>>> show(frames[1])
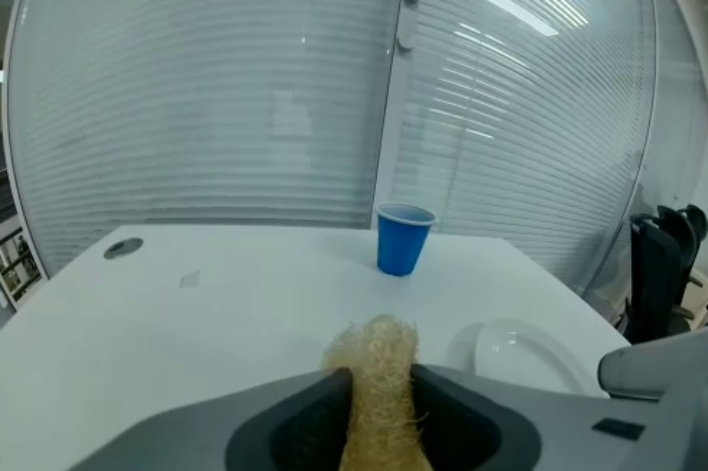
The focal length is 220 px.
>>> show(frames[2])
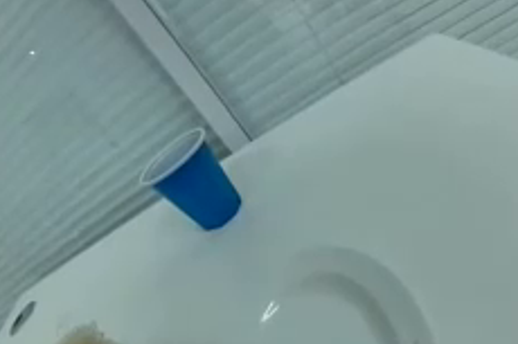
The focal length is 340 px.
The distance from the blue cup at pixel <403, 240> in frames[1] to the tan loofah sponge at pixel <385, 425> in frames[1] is 0.180 m.
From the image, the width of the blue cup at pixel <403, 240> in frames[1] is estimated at 0.054 m.
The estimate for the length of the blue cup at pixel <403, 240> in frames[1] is 0.090 m.
